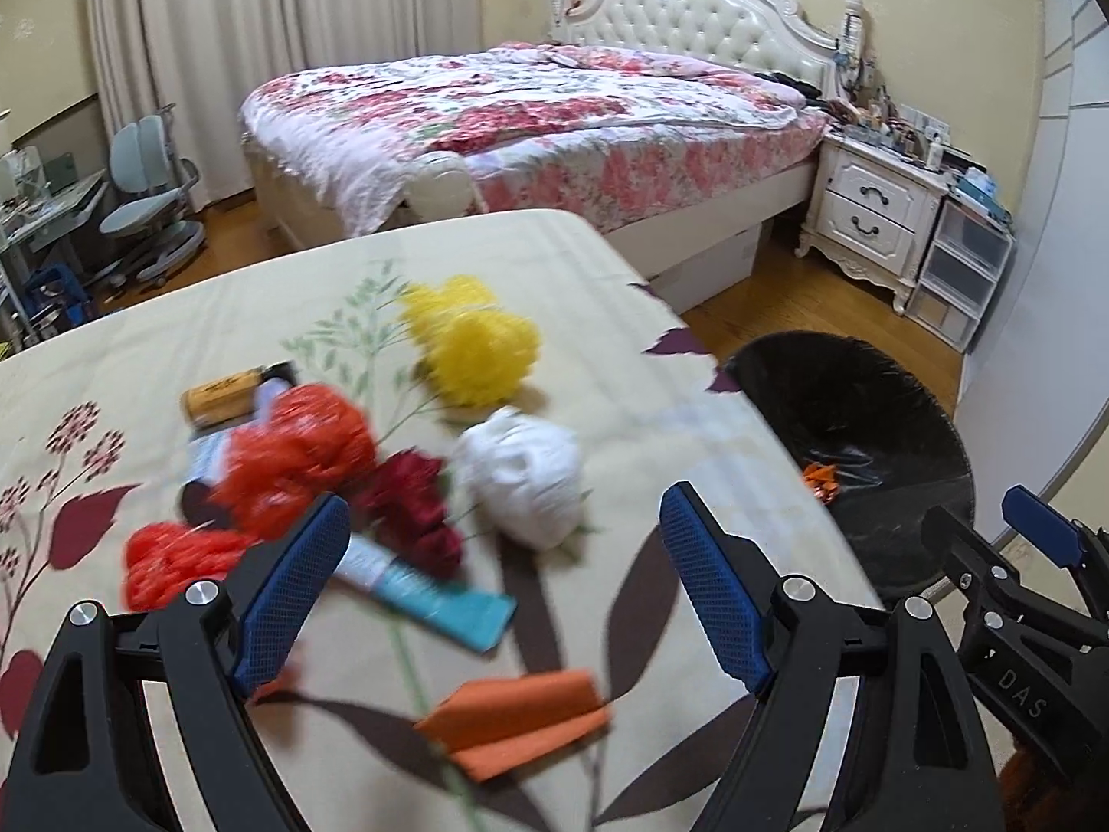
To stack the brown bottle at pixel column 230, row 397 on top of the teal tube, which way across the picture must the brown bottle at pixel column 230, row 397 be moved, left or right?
Right.
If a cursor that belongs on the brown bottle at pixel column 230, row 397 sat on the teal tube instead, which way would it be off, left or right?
Right.
